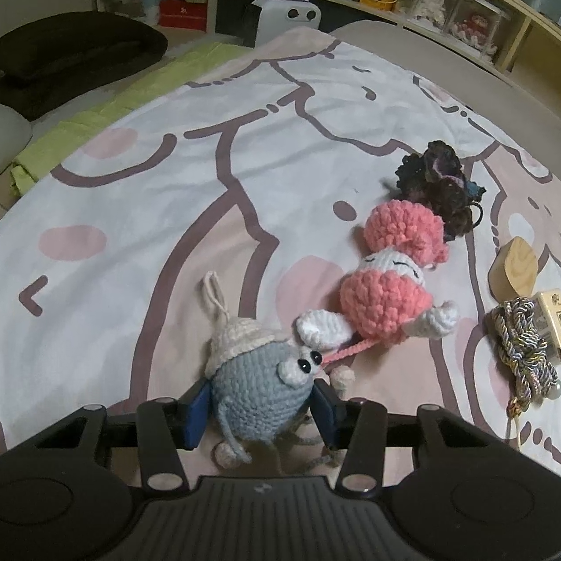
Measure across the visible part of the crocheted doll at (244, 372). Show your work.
Real span: about 4.9 cm
Opposite edges: (204, 373), (317, 371)
Span in the image = sqrt((317 - 204)^2 + (373 - 371)^2) = 113 px
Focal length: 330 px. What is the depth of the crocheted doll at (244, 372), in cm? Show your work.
Depth = focal length * real span / span in the image = 330 * 4.9 / 113 = 14.3 cm
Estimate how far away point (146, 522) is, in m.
0.048
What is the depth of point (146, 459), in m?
0.069
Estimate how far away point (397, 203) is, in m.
0.205
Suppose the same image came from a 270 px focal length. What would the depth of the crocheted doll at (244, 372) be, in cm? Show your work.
Depth = focal length * real span / span in the image = 270 * 4.9 / 113 = 11.7 cm
